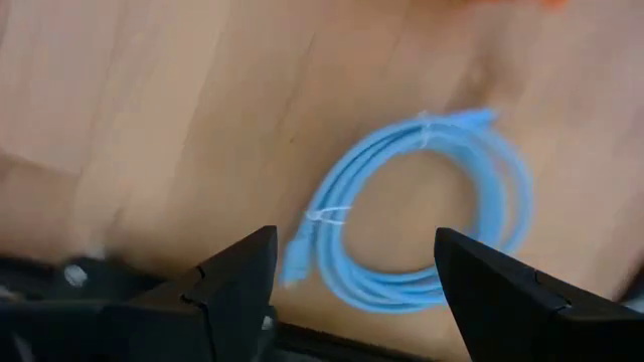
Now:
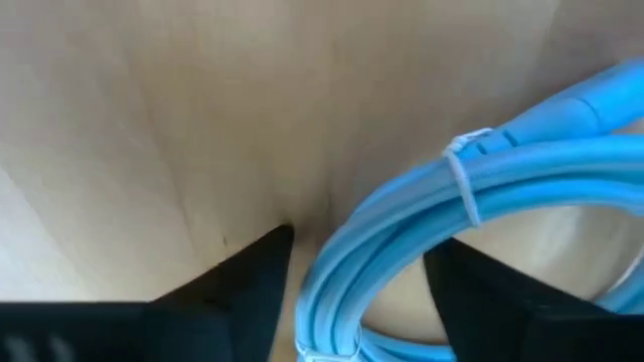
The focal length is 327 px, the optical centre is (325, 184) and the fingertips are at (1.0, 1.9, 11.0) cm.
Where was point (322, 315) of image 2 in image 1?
[330, 197]
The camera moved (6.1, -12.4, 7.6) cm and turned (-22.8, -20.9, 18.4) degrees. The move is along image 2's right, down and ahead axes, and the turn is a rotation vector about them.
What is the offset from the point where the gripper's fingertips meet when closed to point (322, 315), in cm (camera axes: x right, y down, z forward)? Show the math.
In image 1: (330, 197)
Lens distortion: small
With the camera's turn undone = (330, 197) rotated by (22.8, 20.9, -18.4) degrees = (441, 34)
Shift in y = 34 - 315 = -281 px
Pixels from centre = 34 - 184 = -150 px
Depth = (focal length * move down - pixels from centre * move ahead) / shift = (327 * (-12.4) - (-150) * 7.6) / (-281) = (-4054.8 - (-1140)) / (-281) = -2914.8 / (-281) = 10.4 cm
Right of the camera = (x - centre x) * depth / focal length = (322 - 325) * 10.4 / 327 = -0.1 cm
Down from the camera = (y - centre y) * depth / focal length = (315 - 184) * 10.4 / 327 = 4.2 cm
From the fingertips = (right, down, depth) - fingertips = (-0.1, 4.2, 10.4) - (1.0, 1.9, 11.0) = (-1.1, 2.3, -0.6) cm
Would closing now pinch that exact spot? no
